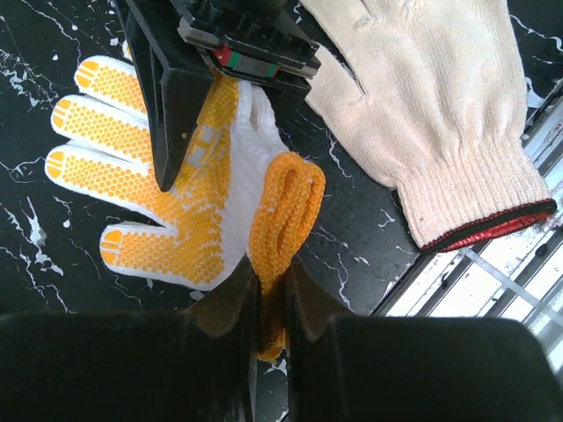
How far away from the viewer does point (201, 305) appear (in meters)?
0.09

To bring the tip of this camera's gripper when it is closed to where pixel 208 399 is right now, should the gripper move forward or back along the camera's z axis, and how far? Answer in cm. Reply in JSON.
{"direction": "back", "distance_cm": 10.5}

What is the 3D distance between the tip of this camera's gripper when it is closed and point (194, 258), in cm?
5.9

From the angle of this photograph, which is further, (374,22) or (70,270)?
(70,270)

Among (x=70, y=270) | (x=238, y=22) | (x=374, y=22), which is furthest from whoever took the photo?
(x=70, y=270)

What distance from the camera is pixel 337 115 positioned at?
21.5cm

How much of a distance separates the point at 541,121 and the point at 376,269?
0.13 meters

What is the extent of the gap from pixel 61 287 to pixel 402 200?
9.30 inches

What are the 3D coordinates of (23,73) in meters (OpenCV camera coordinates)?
(-0.191, -0.107, 0.259)

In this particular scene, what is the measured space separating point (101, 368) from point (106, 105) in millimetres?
211

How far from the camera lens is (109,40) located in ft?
0.82

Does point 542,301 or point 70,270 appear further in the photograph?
point 70,270

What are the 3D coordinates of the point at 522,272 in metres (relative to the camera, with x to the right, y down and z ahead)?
(0.144, 0.034, 0.197)

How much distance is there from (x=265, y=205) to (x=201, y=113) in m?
0.09

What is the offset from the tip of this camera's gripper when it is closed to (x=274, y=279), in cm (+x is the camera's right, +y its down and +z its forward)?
(0.0, 0.3, -3.4)

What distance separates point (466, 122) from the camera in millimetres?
200

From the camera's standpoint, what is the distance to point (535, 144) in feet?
0.67

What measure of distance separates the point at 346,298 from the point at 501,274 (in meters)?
0.09

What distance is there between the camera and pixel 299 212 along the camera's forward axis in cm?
11.4

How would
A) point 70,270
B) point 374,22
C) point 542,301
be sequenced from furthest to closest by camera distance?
point 70,270
point 374,22
point 542,301

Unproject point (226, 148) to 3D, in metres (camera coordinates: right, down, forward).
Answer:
(-0.024, -0.033, 0.172)

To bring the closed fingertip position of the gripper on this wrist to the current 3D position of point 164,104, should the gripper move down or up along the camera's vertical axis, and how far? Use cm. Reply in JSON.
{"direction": "up", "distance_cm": 6.7}

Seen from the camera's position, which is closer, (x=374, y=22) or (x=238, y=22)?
(x=238, y=22)

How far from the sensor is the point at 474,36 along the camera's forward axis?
0.664ft

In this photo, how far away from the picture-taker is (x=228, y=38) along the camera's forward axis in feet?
0.45

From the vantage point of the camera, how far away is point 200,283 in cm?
18.9

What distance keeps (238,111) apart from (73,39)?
7.25 inches
